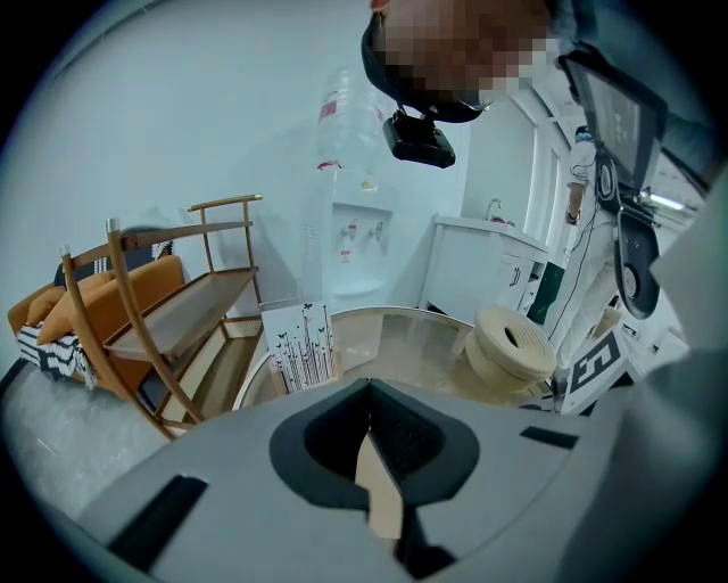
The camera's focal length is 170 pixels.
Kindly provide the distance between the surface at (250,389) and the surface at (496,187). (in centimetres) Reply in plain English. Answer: A straight line from the surface at (250,389) to the surface at (496,187) would be 200.2 centimetres long.
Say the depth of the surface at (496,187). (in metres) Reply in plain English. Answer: The distance from the camera to the surface at (496,187) is 1.183 metres.
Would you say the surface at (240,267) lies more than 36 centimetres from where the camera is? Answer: yes
